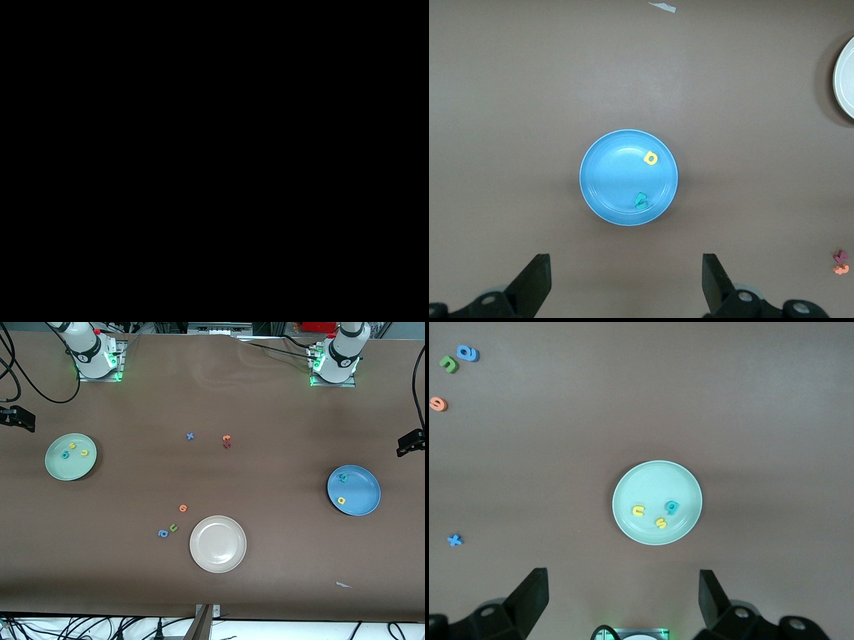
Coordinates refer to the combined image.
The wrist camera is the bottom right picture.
Is the gripper going to be short of the green plate at (648, 488) even after moving 1 m in the direction it points? No.
Does the green plate at (648, 488) lie left or right of the jaws? Right.
